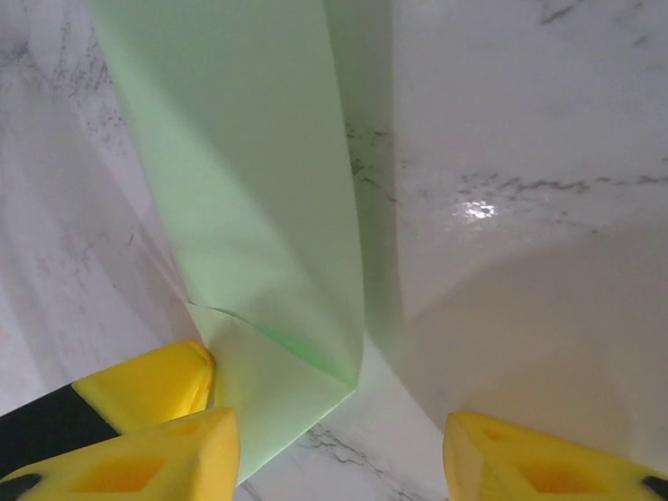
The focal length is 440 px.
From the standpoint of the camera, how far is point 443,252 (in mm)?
83

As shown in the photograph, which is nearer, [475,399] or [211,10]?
[475,399]

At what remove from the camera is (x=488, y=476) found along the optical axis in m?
0.066

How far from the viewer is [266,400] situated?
0.469 feet

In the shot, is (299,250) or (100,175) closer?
(299,250)

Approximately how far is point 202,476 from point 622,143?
8.0cm

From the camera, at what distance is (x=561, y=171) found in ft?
0.209

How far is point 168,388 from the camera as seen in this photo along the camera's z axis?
0.147m

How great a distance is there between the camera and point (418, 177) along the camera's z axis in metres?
0.082

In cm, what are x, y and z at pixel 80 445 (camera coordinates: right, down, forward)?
(-7.6, 5.9, 13.2)

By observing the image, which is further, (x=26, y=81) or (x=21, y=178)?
(x=21, y=178)

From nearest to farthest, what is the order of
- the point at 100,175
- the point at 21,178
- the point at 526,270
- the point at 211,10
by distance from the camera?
the point at 526,270 < the point at 211,10 < the point at 100,175 < the point at 21,178

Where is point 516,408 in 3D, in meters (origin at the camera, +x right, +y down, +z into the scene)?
(0.034, 0.029, 0.080)

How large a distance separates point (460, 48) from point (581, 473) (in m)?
0.069

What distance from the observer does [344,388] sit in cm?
11.6

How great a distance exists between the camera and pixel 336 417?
0.125 m

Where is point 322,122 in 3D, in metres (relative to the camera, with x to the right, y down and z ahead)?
(-0.002, -0.027, 0.094)

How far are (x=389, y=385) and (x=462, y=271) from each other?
38 millimetres

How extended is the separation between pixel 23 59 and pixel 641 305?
1.038 feet

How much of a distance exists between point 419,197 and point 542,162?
0.077 feet

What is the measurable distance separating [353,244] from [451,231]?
0.025 metres

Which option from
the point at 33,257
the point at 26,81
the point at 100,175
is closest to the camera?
the point at 100,175

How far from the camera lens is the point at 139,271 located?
0.704ft
